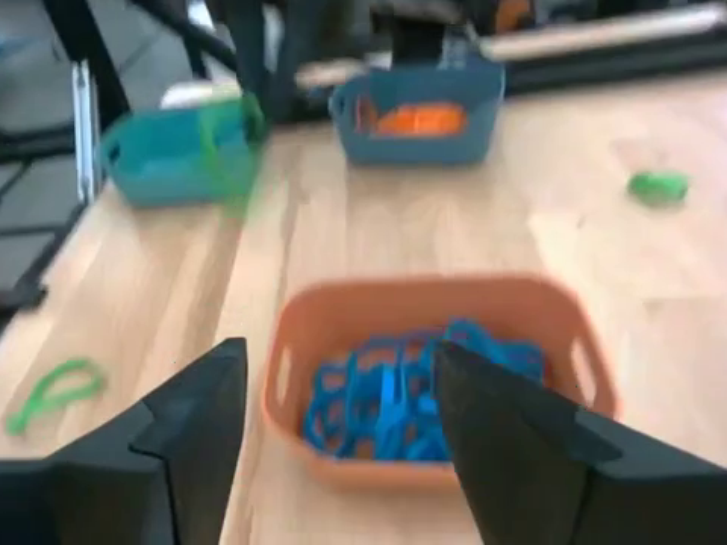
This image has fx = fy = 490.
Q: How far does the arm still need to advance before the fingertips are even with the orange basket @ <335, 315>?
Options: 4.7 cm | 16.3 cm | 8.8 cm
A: 16.3 cm
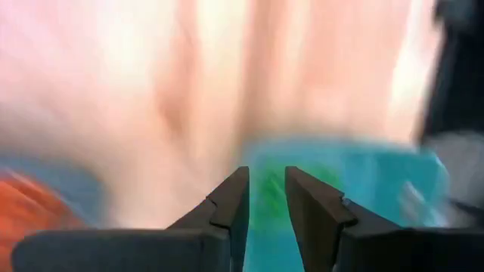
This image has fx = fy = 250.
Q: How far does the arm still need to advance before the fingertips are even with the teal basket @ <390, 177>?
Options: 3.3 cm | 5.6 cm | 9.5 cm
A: 9.5 cm
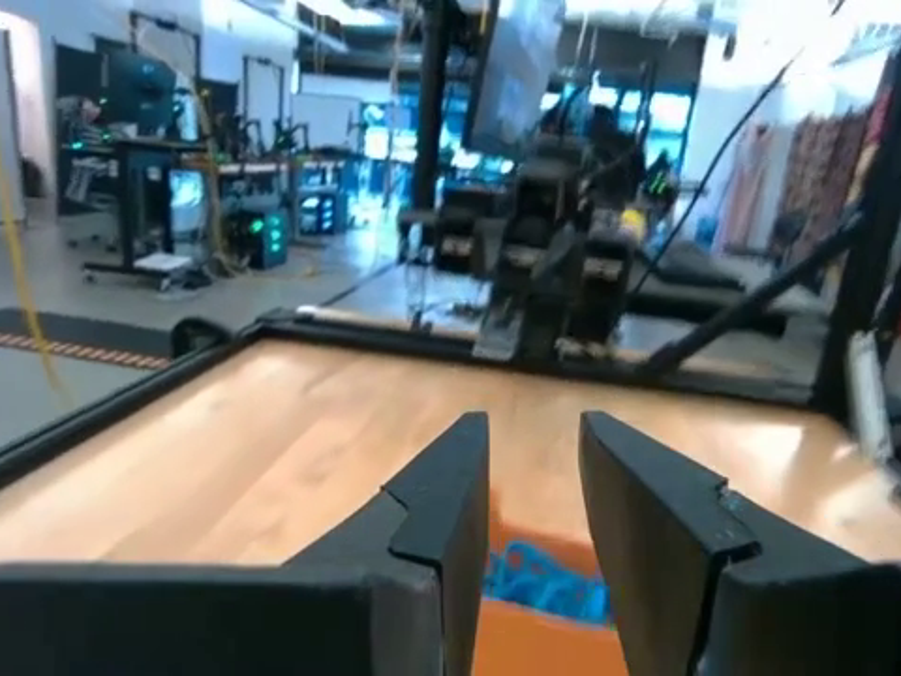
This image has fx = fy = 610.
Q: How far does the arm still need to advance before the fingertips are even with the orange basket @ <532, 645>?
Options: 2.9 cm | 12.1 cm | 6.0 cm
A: 12.1 cm
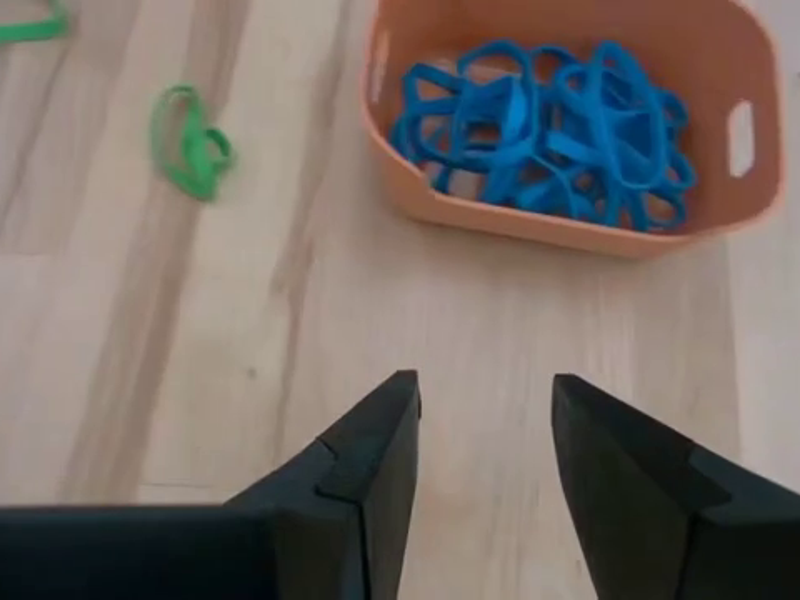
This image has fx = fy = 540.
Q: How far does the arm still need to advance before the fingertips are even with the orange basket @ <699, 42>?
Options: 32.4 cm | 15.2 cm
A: 15.2 cm
